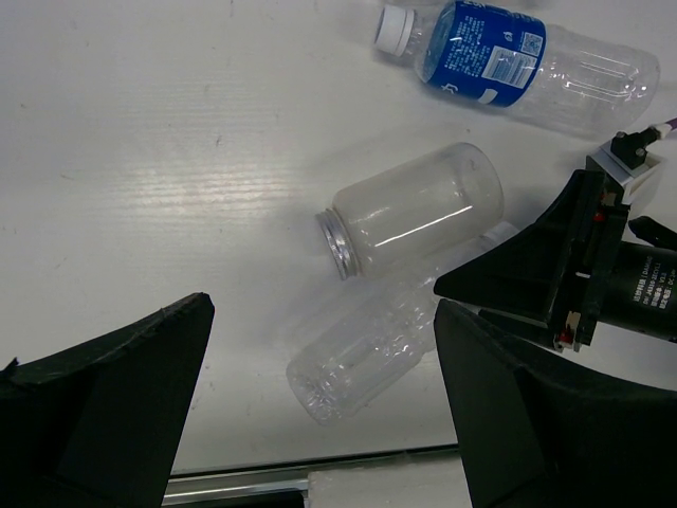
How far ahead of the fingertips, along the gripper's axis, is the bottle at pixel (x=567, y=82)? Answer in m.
Around 0.210 m forward.
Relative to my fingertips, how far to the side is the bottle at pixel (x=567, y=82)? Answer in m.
Just about 0.172 m right.
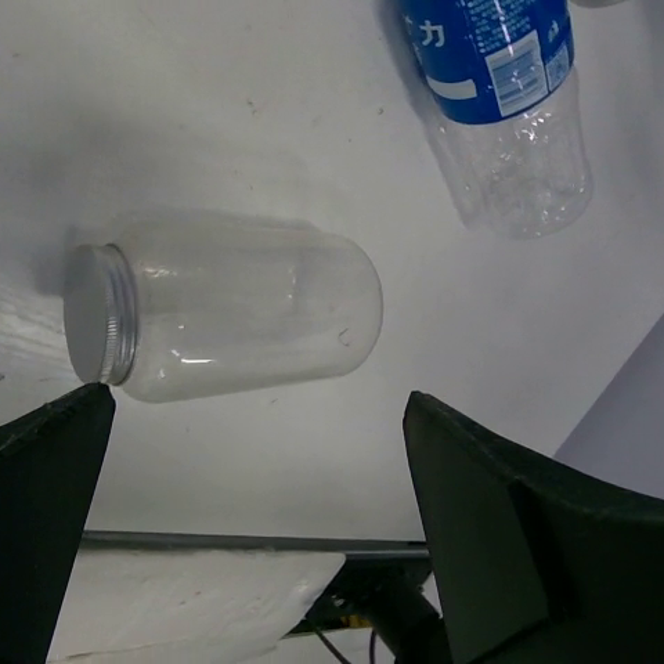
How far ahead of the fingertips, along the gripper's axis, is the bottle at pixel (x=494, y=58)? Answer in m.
Around 0.152 m forward.
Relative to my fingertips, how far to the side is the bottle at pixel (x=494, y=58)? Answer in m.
Just about 0.096 m right.
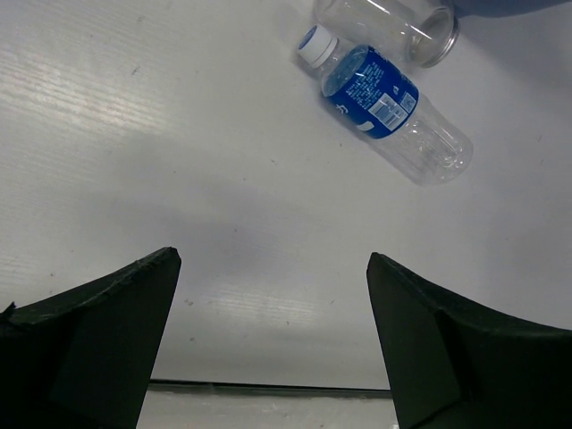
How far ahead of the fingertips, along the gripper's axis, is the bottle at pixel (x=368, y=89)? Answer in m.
Around 0.197 m forward.
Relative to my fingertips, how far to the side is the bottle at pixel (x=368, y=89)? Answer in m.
Just about 0.076 m right.
